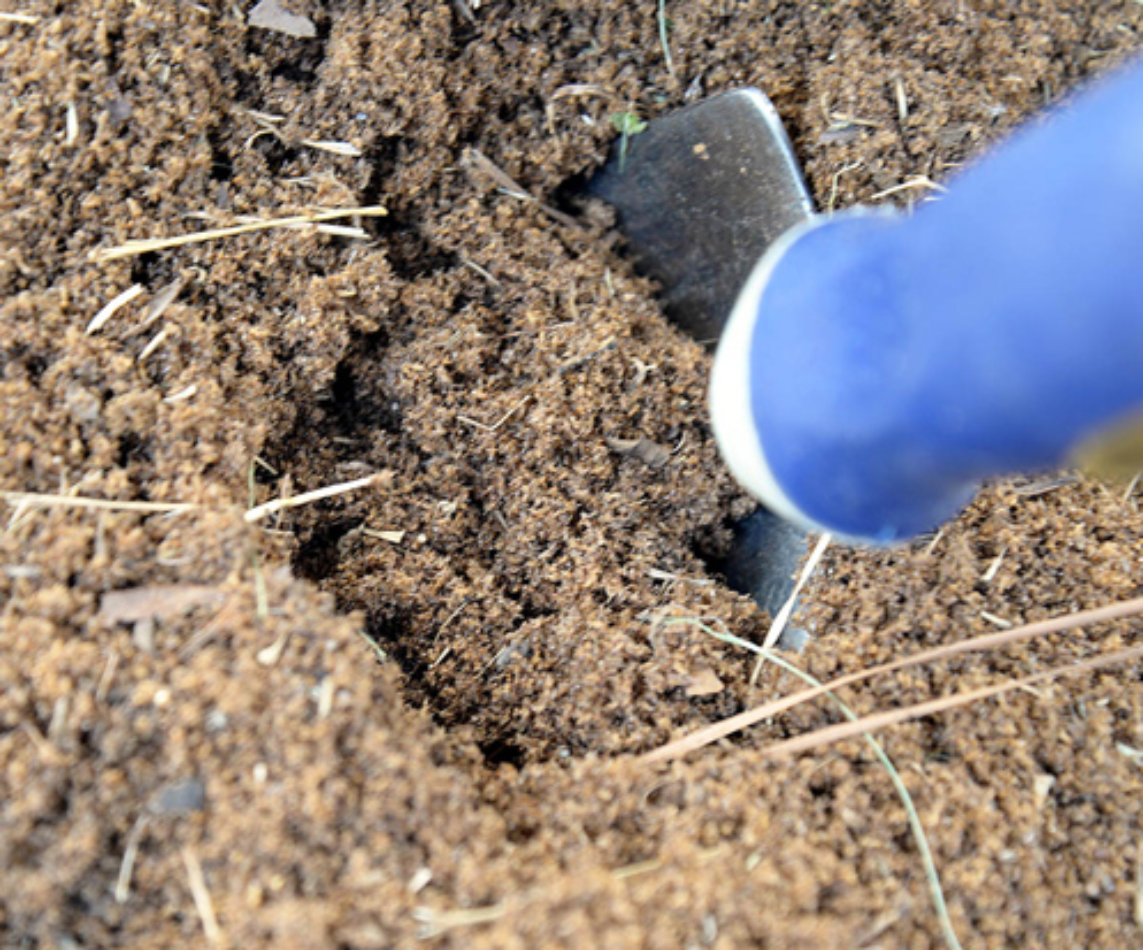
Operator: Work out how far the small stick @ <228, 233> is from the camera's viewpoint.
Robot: The small stick @ <228, 233> sits about 38.6 cm away.
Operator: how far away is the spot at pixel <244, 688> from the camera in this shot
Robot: Close to 32.4 cm.
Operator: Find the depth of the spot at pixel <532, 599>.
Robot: 39.2 cm, roughly.
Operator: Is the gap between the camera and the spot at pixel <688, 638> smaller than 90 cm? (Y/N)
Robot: Y.
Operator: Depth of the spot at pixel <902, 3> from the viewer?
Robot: It's about 43.6 cm away.
